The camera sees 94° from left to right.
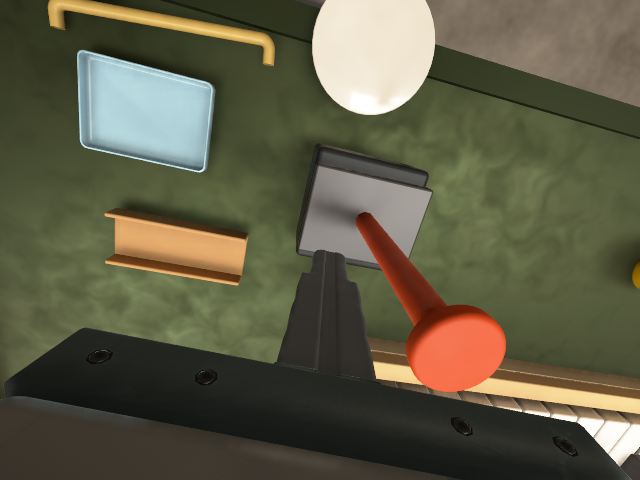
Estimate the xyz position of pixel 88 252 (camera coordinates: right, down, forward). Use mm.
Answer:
(-404, 22, 520)

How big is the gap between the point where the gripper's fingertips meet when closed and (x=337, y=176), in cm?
19.8

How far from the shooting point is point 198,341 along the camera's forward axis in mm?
600

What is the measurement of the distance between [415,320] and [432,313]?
0.110 ft

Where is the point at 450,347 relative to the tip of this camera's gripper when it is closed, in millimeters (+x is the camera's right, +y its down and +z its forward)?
(65, 39, -48)

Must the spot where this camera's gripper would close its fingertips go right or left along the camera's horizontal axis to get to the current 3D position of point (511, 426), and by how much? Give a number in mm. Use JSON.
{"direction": "right", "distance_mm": 40}

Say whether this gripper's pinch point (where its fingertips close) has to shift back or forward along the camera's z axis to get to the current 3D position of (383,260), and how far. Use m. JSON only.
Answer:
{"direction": "forward", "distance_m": 0.063}

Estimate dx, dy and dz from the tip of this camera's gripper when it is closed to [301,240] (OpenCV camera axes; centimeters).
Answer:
(-3.0, -1.8, 19.8)

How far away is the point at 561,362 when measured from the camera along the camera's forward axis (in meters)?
0.685

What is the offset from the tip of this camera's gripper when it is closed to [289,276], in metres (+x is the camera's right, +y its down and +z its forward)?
(-0.062, 0.050, 0.355)

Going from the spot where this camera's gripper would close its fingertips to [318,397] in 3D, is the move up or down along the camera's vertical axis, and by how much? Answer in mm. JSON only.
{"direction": "down", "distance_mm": 17}

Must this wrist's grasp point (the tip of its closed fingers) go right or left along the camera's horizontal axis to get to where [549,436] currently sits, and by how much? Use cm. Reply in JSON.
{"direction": "right", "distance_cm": 4.9}

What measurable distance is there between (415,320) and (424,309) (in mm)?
11

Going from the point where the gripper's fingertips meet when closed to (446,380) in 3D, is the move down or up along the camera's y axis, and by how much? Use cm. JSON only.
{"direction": "down", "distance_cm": 6.0}

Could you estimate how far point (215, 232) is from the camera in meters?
0.493

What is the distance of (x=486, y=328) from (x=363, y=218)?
23.3 centimetres

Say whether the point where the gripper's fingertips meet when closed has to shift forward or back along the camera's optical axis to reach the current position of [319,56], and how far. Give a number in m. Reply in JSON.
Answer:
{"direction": "forward", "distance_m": 0.203}

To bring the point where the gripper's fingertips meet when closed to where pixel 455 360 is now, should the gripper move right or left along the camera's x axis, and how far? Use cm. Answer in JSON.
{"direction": "right", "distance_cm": 6.9}

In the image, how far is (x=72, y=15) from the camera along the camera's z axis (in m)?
0.403

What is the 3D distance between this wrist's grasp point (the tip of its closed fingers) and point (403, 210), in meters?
0.227
